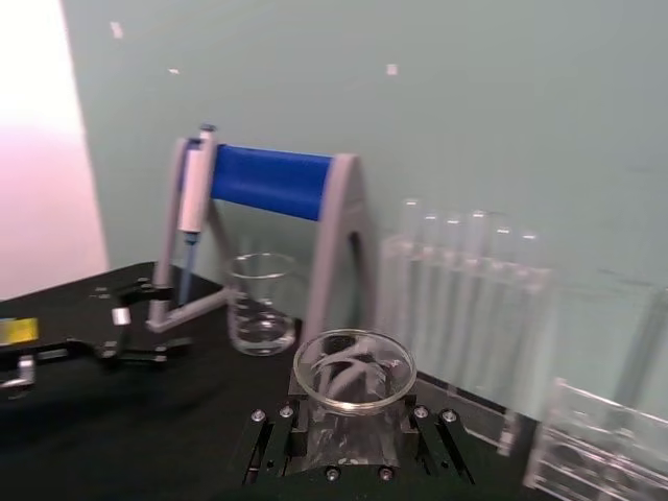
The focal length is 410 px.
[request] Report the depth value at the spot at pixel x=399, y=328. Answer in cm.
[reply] 46.9 cm
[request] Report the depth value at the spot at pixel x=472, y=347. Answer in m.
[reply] 0.470 m
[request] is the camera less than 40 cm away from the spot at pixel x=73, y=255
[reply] no
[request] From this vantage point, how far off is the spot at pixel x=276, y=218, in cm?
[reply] 63.7 cm
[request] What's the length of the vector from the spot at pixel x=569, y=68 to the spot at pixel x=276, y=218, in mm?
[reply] 422 mm
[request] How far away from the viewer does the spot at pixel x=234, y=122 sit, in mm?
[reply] 634 mm
